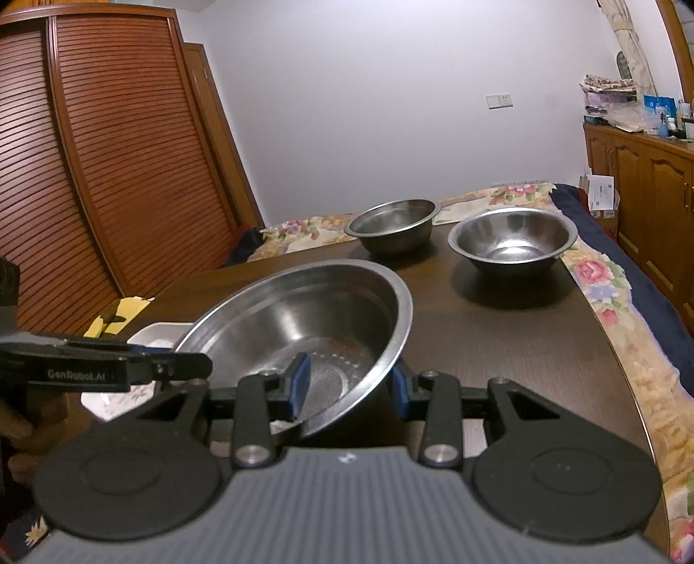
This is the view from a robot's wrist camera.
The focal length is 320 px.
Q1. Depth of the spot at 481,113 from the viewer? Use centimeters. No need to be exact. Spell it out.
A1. One hundred sixty-seven centimetres

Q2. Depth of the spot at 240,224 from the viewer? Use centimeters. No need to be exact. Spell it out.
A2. One hundred forty-six centimetres

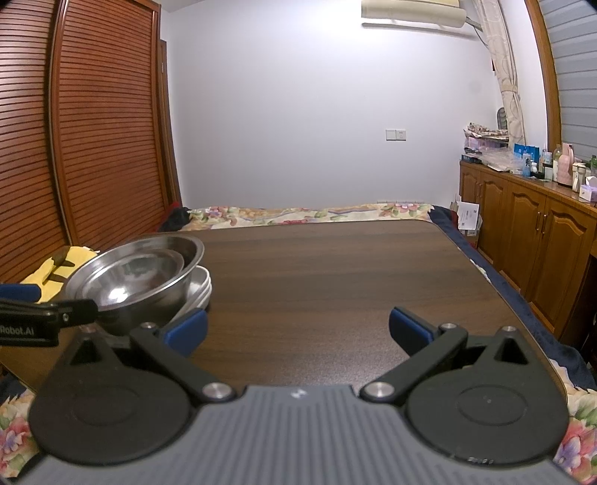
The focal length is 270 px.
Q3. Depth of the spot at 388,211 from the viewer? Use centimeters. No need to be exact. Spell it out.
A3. One hundred forty centimetres

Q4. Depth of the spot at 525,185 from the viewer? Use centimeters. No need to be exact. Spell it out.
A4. One hundred eight centimetres

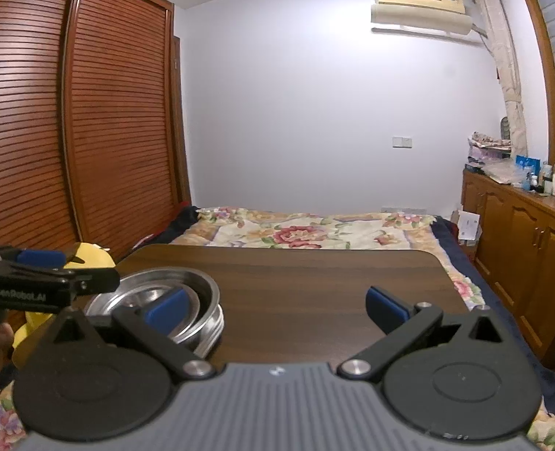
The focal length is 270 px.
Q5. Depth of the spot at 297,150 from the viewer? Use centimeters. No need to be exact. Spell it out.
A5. Two hundred fourteen centimetres

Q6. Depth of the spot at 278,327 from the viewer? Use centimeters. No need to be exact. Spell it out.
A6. Thirty-three centimetres

